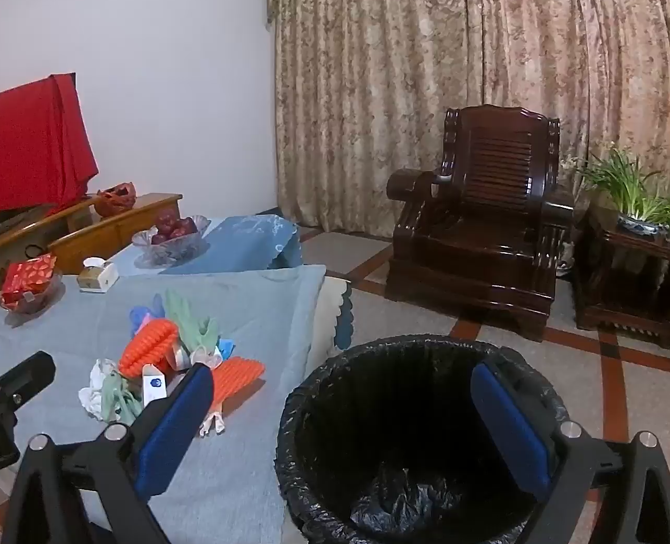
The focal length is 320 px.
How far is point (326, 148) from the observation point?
7.889 ft

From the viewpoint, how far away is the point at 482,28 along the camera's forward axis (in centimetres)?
137.1

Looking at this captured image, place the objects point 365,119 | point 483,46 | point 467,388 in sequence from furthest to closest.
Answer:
1. point 365,119
2. point 483,46
3. point 467,388

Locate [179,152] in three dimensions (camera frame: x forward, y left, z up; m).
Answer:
(1.928, 1.083, 0.832)

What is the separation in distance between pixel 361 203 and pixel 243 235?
60.44 inches

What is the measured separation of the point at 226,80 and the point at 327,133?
934 mm

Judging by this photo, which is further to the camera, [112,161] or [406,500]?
[112,161]

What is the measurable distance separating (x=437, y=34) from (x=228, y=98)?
160.6cm

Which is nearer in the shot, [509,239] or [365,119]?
[509,239]

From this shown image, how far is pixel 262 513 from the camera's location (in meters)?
0.245

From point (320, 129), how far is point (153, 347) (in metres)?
2.336

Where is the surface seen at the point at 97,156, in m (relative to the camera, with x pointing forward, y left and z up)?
(1.412, 1.413, 0.682)

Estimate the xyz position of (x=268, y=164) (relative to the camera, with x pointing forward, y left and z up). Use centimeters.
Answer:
(267.9, 58.8, 95.4)

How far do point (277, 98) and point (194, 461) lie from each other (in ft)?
9.321

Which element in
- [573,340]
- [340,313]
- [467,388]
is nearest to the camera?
[467,388]

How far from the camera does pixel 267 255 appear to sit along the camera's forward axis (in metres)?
1.119

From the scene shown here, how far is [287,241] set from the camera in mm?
1227

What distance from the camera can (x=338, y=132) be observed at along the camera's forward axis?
2.308 metres

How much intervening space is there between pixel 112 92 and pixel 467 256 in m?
2.181

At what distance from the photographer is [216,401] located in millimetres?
344

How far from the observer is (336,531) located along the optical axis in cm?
20.8

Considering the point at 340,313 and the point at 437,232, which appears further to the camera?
the point at 437,232

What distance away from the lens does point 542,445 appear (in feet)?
0.204
